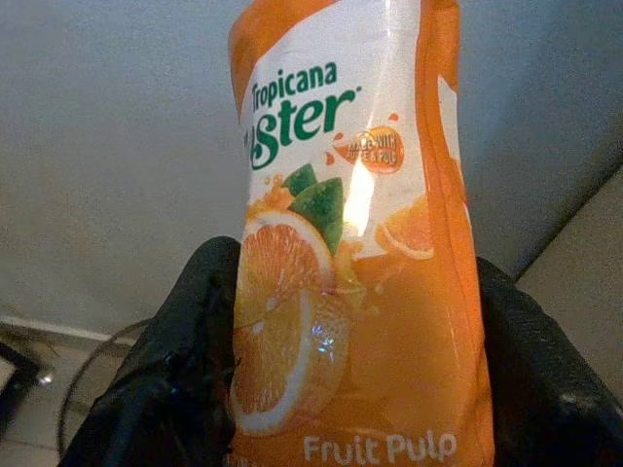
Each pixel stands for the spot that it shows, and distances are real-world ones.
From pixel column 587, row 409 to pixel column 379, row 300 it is 3.2 cm.
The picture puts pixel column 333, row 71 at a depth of 7.4 cm.
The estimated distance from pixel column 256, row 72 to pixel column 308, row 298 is 4.8 cm.
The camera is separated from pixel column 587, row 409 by 5.6 cm.
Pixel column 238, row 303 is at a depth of 7.4 cm.
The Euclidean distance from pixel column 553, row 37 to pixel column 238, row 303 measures 27.7 cm.
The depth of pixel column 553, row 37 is 25.0 cm.
